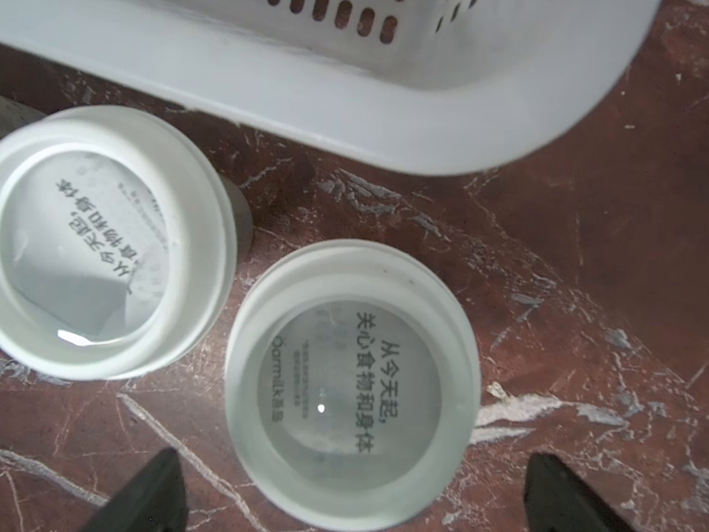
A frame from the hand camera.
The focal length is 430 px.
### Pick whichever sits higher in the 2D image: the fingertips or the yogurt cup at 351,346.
The yogurt cup at 351,346.

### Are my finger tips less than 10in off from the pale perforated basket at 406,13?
Yes.

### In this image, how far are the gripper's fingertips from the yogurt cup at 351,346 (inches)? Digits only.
1.2

